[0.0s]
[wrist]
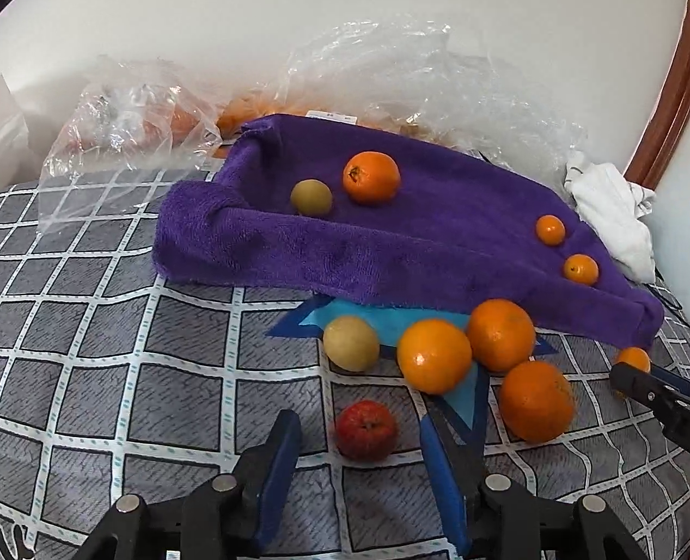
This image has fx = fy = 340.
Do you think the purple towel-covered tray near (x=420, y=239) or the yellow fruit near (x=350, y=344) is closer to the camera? Out of the purple towel-covered tray near (x=420, y=239) and the yellow fruit near (x=350, y=344), closest to the camera is the yellow fruit.
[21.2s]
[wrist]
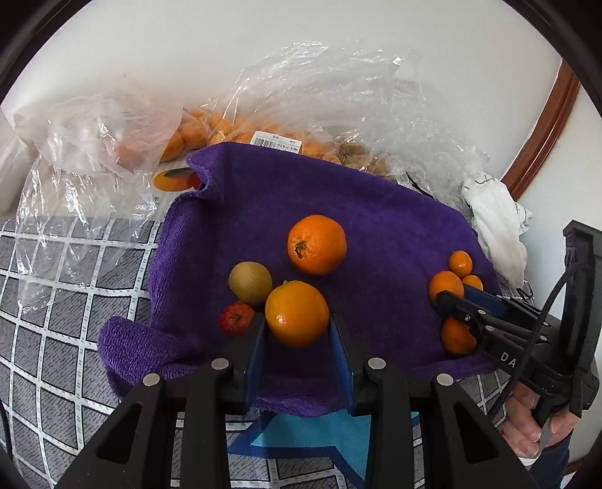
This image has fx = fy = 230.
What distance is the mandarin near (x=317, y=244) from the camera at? From the viewpoint of this photo, the mandarin near (x=317, y=244) is 0.149 meters away.
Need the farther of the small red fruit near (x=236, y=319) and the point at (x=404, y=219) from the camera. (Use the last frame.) Out of the small red fruit near (x=236, y=319) and the point at (x=404, y=219), the one further from the camera is the point at (x=404, y=219).
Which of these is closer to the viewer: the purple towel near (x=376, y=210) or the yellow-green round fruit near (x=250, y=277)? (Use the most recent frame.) Of the purple towel near (x=376, y=210) and the yellow-green round fruit near (x=250, y=277), the lower depth value goes to the yellow-green round fruit.
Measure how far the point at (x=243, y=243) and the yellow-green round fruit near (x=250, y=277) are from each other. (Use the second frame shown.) The distance separating the point at (x=243, y=243) and the yellow-green round fruit near (x=250, y=277) is roughly 0.048 meters.
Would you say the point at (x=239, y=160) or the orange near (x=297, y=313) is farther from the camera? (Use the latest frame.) Comparing how far the point at (x=239, y=160) and the orange near (x=297, y=313) are from the camera, the farther is the point at (x=239, y=160).
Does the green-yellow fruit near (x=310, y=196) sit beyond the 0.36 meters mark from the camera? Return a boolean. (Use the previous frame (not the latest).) false
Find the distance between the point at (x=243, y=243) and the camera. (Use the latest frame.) In camera coordinates, the point at (x=243, y=243) has a depth of 0.172 meters.
